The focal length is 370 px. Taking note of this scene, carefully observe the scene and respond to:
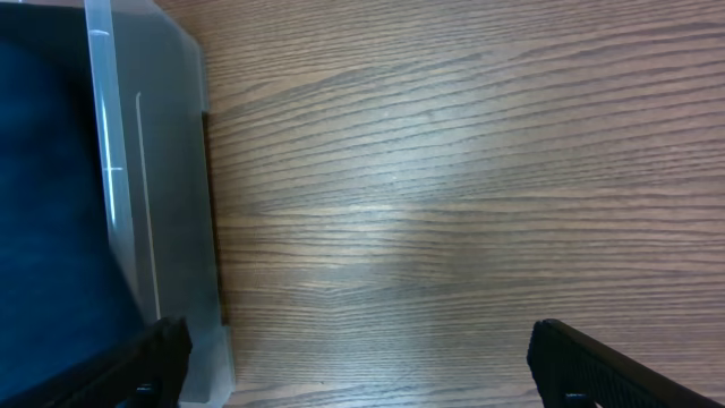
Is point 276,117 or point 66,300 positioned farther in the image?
point 276,117

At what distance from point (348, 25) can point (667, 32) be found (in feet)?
0.83

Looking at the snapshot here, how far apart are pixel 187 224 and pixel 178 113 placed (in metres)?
0.09

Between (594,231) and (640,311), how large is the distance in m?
0.07

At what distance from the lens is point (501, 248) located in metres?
0.31

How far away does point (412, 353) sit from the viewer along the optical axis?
0.33 metres

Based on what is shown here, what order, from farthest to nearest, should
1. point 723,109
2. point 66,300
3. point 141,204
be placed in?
1. point 723,109
2. point 141,204
3. point 66,300

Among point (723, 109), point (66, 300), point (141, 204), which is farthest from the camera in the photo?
point (723, 109)

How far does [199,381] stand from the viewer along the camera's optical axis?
30.3cm

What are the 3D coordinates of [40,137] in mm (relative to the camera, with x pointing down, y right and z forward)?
(-39, -191, 218)

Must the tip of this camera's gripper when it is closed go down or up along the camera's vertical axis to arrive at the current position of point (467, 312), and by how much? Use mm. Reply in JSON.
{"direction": "down", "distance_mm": 60}

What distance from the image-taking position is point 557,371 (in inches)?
3.25

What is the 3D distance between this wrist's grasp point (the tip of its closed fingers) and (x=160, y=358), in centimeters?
4.6

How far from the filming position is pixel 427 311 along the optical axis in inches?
12.68

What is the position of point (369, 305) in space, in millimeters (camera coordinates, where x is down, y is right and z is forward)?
(92, 10, 330)

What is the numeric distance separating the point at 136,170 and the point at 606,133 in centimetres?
35.0

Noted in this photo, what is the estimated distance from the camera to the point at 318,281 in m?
0.34

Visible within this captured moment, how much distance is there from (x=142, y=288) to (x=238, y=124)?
0.17 metres

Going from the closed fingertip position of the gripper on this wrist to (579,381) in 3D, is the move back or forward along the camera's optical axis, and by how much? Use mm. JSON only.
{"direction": "back", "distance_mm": 19}

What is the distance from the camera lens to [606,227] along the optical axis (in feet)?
0.97

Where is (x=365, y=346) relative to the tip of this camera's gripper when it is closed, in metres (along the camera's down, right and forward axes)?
(0.095, 0.006, 0.238)

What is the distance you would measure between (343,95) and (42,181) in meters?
0.22

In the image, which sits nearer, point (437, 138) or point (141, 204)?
point (141, 204)

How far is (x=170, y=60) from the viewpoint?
29.2cm

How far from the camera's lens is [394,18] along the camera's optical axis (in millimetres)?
317

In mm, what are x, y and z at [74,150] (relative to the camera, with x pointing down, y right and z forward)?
(-33, -180, 230)

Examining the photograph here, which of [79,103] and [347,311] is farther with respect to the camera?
[347,311]
